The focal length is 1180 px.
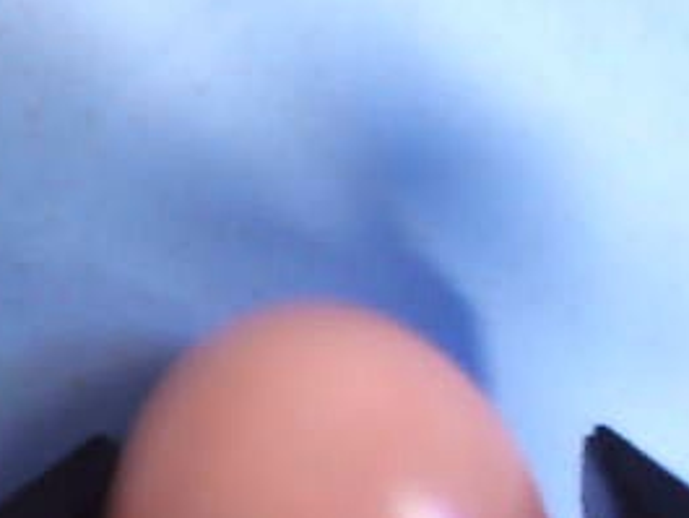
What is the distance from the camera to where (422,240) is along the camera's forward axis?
0.510ft

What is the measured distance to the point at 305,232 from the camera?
15.0cm

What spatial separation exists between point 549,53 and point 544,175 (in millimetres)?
16

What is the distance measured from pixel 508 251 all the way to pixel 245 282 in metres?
0.036

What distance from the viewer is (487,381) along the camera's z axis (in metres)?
0.159

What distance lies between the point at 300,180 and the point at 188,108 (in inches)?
0.66

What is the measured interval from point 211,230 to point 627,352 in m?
0.060

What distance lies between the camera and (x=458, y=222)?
6.16 inches

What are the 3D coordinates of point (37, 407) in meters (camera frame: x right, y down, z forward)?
(-0.036, 0.017, 0.143)

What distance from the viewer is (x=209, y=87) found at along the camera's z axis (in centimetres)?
14.5

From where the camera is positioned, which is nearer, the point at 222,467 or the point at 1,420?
the point at 222,467

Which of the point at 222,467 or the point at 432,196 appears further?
the point at 432,196

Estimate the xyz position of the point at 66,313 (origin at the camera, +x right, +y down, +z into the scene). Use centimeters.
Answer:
(-3.3, 0.6, 14.3)

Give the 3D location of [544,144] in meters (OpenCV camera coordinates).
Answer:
(0.027, -0.015, 0.158)

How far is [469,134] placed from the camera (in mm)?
155

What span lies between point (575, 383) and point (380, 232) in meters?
0.035

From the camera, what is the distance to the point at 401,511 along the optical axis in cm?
10.3

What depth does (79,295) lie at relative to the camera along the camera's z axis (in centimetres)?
14.3

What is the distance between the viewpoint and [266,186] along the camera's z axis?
0.148m

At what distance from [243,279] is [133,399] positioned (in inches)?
0.77
